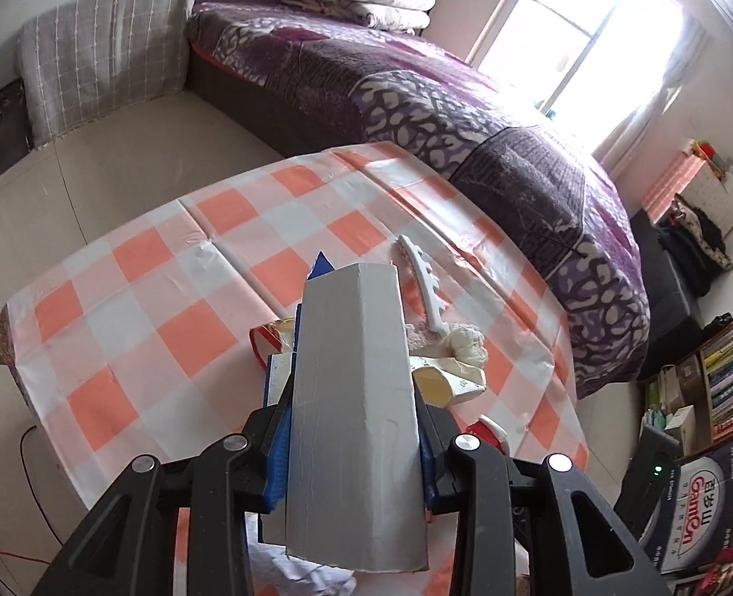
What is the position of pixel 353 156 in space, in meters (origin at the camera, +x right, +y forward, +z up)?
(-0.019, 0.468, 0.227)

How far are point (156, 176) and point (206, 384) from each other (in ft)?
2.371

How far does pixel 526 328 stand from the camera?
393 mm

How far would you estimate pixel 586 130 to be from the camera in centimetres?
174.7

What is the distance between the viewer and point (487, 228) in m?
0.499

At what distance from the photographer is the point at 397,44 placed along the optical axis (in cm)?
101.7

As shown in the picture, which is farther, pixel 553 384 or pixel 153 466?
pixel 553 384

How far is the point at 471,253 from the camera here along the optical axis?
16.78 inches

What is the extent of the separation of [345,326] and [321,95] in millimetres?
695

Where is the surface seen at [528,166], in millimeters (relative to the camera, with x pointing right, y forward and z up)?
(335, 545, 270)

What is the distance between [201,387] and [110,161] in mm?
863

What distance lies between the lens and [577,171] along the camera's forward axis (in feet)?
2.596

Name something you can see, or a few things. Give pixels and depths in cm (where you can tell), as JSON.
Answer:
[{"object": "flattened blue-and-white carton", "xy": [353, 403], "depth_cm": 9.4}, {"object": "bookshelf", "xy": [725, 376]}, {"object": "checked table", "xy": [152, 299], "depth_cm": 24.3}, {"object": "purple-covered bed", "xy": [433, 111], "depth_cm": 54.3}, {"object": "grey-covered seat", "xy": [96, 49]}]

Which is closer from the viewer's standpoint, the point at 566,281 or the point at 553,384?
the point at 553,384

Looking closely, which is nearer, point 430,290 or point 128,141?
point 430,290

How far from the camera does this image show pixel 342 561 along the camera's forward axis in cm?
6.2

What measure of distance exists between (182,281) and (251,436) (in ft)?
0.779

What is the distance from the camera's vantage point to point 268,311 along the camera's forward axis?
0.931 ft
